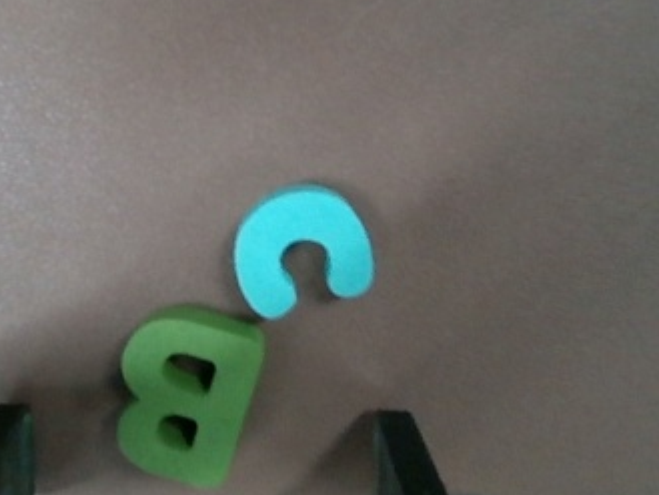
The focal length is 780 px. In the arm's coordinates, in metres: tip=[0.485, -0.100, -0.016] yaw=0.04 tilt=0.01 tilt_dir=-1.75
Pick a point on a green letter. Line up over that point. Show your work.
Green letter: at (185, 419)
Spot straight below the gripper: (201, 462)
Offset right in the image ≈ -0.002 m
Offset up in the image ≈ 0.014 m
Image right, in the arm's axes = (cos(yaw), sin(yaw)) = (cos(0.04), sin(0.04)) = (0.999, 0.040)
Image up, in the arm's axes = (-sin(yaw), cos(yaw)) = (-0.040, 0.999)
Move = offset right × image right + offset up × image up = -0.002 × (0.999, 0.040) + 0.014 × (-0.040, 0.999) = (-0.003, 0.014) m
Target = tip + move = (0.485, -0.100) + (-0.003, 0.014) = (0.482, -0.086) m
Length of the move = √((-0.003)² + 0.014²) = 0.014 m
Lined up already (within 0.02 m)? 0.014 < 0.02, so yes
